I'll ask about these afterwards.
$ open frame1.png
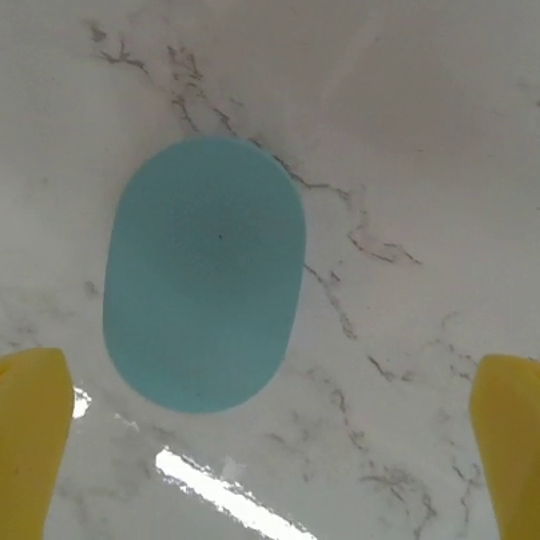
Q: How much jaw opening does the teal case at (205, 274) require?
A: 4 centimetres
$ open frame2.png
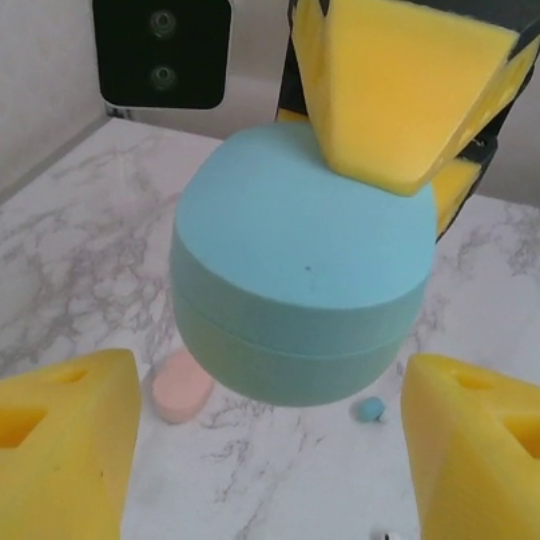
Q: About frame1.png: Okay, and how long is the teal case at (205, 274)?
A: 6 centimetres
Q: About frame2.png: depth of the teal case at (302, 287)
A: 6 centimetres
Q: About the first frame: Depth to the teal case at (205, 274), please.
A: 11 centimetres
